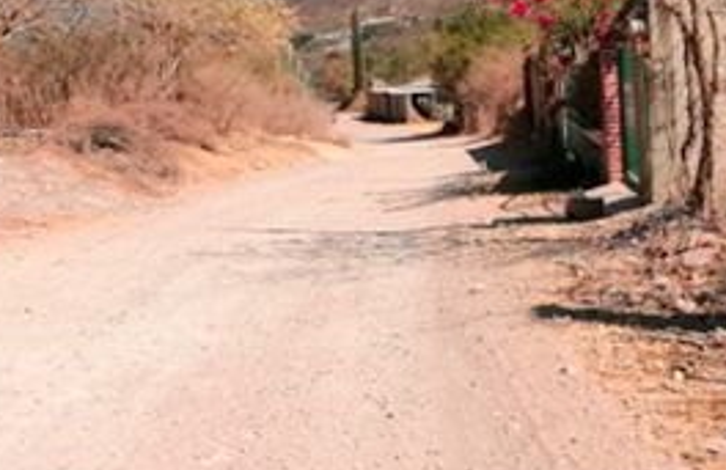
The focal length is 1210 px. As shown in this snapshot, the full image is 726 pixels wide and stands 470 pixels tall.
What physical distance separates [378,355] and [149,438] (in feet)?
5.73

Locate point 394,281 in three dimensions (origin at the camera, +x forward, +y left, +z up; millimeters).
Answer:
(9638, -253, -374)

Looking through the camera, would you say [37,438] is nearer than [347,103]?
Yes

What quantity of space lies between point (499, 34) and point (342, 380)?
30.0m

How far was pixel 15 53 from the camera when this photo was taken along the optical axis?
2502 centimetres

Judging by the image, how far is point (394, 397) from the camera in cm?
601

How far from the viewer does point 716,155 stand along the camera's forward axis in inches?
418

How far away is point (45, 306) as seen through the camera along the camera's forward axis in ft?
30.6

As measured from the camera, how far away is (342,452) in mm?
5175

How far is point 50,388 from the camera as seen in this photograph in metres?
6.64

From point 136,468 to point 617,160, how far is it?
9978 millimetres

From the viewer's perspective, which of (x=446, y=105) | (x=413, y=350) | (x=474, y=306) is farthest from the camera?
(x=446, y=105)

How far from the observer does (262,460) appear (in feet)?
16.9

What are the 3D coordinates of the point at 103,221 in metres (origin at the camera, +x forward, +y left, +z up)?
(16.16, 3.44, 0.18)

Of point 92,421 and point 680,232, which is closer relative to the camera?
point 92,421

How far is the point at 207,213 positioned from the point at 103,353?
9.13 metres

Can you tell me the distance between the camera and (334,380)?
253 inches

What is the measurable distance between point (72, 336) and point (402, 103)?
4480cm

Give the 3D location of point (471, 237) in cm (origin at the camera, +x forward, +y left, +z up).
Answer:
(1202, -108, -3)

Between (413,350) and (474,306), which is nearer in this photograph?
(413,350)

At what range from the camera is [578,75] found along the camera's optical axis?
1683 cm

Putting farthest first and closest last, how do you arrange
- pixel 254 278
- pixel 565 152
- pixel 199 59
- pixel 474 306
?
pixel 199 59 > pixel 565 152 > pixel 254 278 > pixel 474 306

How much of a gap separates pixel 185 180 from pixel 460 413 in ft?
53.5
